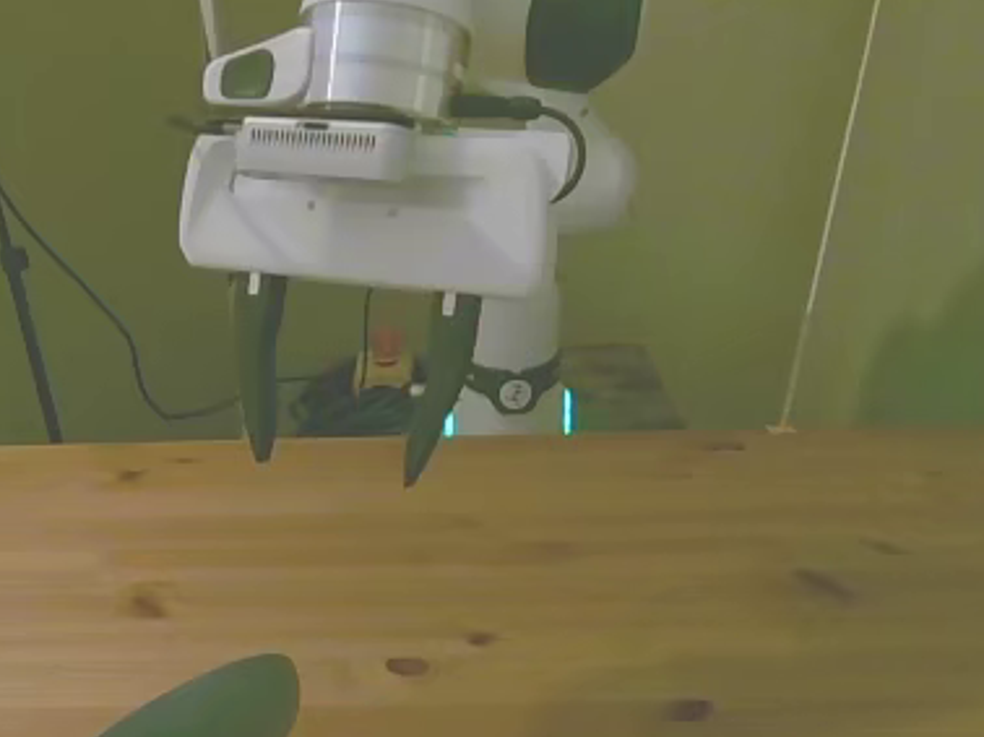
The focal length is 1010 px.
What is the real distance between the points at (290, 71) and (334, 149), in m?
0.041
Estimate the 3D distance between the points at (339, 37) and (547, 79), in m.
0.149
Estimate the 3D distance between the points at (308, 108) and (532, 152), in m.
0.115
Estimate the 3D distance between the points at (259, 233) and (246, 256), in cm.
1.4
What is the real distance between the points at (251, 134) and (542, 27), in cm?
16.9
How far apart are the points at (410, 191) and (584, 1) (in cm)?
14.6
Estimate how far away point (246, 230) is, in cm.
52.9
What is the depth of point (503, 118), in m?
0.489
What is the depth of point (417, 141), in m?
0.490
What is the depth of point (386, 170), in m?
0.500
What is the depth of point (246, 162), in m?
0.528
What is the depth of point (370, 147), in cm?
48.9
